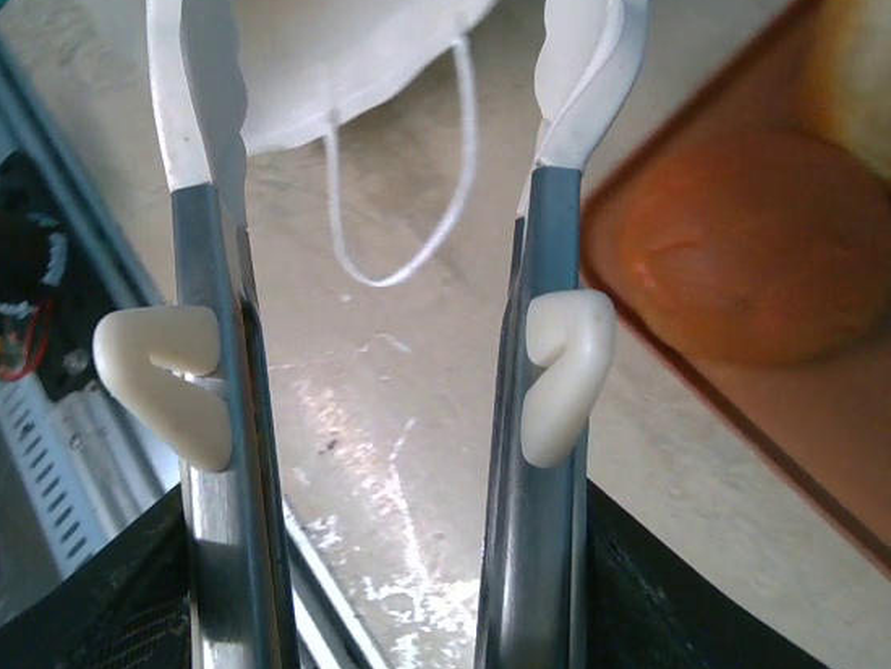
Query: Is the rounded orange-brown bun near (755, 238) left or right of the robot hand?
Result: right
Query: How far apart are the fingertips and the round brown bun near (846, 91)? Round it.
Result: 24 cm
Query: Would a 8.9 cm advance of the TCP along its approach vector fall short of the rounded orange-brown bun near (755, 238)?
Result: yes
